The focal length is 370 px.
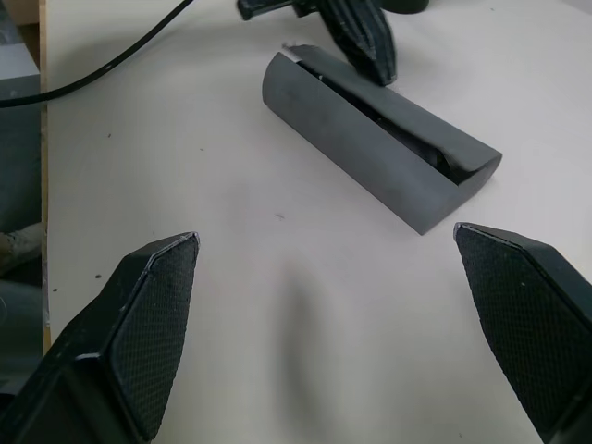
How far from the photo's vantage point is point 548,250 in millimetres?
72

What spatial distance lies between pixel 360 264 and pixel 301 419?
0.079m

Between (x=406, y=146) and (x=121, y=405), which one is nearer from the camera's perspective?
(x=121, y=405)

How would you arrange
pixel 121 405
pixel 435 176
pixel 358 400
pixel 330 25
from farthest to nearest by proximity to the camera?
pixel 330 25
pixel 435 176
pixel 358 400
pixel 121 405

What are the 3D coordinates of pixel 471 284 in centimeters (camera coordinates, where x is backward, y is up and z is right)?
(-9.3, -1.6, 4.6)

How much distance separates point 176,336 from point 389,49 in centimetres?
22.4

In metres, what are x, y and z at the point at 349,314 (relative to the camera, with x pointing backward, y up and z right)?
(-0.169, -0.044, 0.026)

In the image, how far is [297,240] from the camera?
0.637 ft

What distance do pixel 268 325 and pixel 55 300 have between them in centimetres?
9.9

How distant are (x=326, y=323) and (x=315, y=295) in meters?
0.014

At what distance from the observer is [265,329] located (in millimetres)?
163

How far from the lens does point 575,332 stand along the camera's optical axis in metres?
0.059

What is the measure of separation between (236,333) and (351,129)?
0.130m

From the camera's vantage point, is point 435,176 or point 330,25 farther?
point 330,25

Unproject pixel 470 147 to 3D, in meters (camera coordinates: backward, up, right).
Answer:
(-0.207, 0.042, 0.102)

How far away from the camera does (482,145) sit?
8.36 inches

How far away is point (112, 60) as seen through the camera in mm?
285

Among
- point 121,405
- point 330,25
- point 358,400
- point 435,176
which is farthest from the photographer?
point 330,25

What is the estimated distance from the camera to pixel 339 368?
15.4 centimetres

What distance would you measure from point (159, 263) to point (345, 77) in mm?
203

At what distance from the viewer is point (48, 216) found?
198 mm

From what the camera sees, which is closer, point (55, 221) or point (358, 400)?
point (358, 400)

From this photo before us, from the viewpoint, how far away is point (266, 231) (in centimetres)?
19.6
